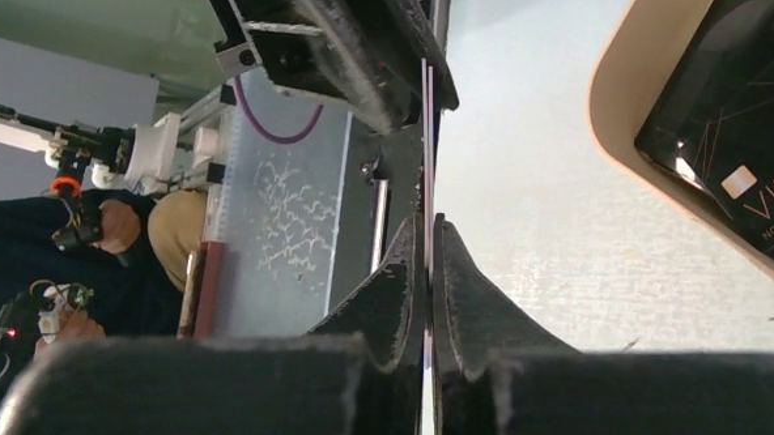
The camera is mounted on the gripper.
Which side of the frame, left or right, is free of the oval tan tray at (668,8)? left
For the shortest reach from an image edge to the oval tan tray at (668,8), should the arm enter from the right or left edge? right
